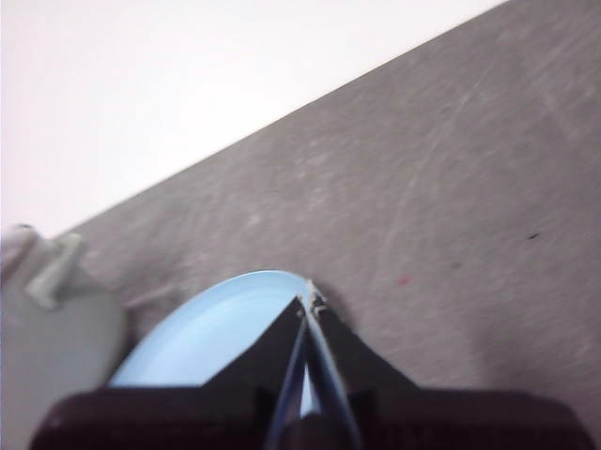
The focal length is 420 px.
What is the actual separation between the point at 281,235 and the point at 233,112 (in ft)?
1.374

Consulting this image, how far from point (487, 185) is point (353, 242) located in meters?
0.117

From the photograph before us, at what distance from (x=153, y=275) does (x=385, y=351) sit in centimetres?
35.2

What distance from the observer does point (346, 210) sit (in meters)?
0.416

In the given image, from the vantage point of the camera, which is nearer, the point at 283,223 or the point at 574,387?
the point at 574,387

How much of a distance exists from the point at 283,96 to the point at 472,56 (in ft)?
1.091

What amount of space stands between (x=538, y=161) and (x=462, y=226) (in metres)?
0.081

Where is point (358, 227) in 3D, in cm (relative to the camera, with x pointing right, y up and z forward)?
(4.6, -0.3, 38.3)

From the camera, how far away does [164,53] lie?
2.394 ft

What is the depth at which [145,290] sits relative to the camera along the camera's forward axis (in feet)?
1.651

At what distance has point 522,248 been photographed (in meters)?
0.273

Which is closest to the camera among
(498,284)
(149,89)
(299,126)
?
(498,284)

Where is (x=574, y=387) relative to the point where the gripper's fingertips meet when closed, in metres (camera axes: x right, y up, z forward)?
(0.124, -0.051, 0.064)

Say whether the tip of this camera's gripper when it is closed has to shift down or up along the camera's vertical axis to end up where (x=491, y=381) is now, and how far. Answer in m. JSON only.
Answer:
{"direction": "down", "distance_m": 0.055}

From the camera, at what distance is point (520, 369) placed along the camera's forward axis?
8.48 inches

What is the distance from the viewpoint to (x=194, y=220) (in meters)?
0.595

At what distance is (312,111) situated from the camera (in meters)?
0.719

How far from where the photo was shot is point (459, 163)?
379mm

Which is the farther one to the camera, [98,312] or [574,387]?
[98,312]

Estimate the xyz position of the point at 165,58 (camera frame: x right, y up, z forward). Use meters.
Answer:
(-0.245, 0.286, 0.734)

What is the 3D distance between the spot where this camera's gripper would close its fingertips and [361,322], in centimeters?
17.0

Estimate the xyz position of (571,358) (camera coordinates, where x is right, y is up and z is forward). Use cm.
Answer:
(12.9, -6.6, 20.8)

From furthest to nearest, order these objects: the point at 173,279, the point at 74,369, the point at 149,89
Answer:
the point at 149,89 > the point at 173,279 > the point at 74,369

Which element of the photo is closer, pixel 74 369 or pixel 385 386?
pixel 385 386

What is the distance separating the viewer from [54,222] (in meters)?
0.924

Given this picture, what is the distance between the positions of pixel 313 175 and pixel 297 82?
11.80 inches

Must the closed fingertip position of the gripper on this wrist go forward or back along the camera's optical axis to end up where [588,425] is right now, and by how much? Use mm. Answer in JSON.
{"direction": "forward", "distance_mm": 49}
